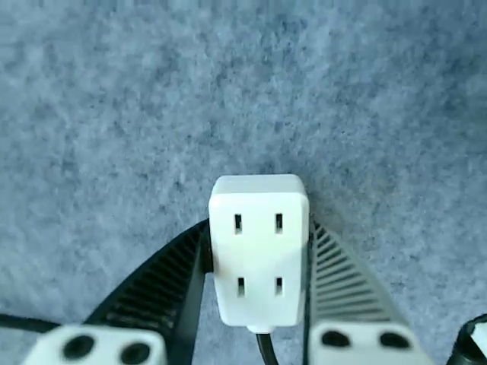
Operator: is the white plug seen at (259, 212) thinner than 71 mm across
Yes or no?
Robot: Yes.
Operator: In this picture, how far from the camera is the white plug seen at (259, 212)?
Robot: The white plug seen at (259, 212) sits about 4.3 in away.
